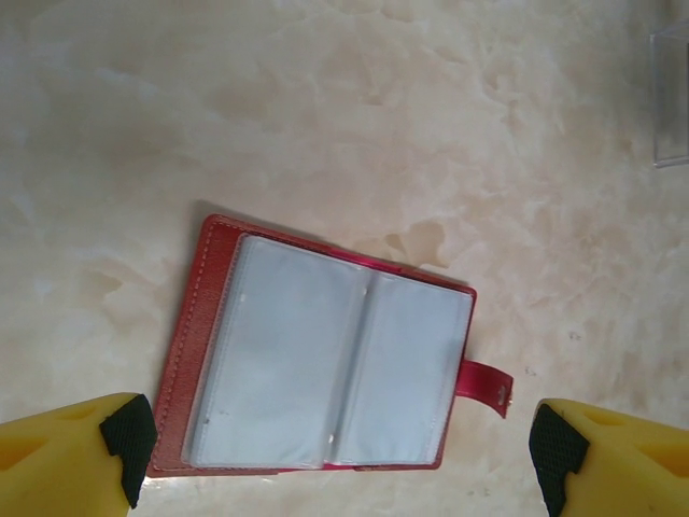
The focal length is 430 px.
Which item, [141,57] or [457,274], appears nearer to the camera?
[141,57]

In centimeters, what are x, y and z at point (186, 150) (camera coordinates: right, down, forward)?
(-5.9, -4.4, 16.6)

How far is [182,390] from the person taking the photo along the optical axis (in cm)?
16.6

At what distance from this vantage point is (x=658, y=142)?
1.133ft

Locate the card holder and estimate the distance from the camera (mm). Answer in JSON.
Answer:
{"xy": [324, 361], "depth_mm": 191}

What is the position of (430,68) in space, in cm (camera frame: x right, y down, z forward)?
(4.9, -10.2, 22.3)

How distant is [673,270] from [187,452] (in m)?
0.418

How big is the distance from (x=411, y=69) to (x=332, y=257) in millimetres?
109

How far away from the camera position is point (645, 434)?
0.072 meters

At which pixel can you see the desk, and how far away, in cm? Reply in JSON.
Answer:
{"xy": [324, 108], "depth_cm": 19.4}

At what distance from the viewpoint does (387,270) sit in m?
0.211

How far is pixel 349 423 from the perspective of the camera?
199mm

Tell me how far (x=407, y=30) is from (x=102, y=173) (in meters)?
0.161

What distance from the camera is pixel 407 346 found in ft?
0.703

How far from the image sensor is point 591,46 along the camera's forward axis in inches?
11.51

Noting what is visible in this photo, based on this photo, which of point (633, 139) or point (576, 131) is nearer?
point (576, 131)

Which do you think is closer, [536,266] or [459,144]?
[459,144]

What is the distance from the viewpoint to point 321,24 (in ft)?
0.626

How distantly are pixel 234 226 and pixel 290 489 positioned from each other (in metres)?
0.125
